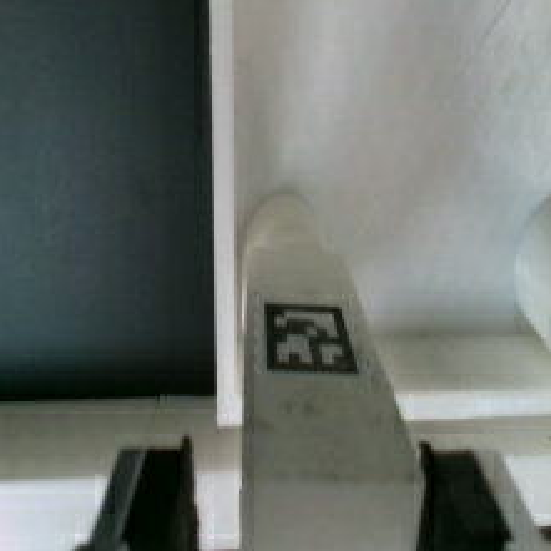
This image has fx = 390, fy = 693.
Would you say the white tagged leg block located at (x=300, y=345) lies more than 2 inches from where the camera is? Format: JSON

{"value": true}

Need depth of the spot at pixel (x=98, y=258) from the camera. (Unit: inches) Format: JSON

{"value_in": 6.2}

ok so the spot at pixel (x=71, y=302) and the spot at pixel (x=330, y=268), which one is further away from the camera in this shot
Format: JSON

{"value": "spot at pixel (x=71, y=302)"}

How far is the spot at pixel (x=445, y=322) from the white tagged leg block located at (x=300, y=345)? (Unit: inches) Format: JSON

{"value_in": 4.1}

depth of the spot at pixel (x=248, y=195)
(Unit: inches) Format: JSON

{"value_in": 6.0}

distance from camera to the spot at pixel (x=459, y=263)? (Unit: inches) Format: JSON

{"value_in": 6.5}

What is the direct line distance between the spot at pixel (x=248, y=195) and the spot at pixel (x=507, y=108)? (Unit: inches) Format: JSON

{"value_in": 4.0}

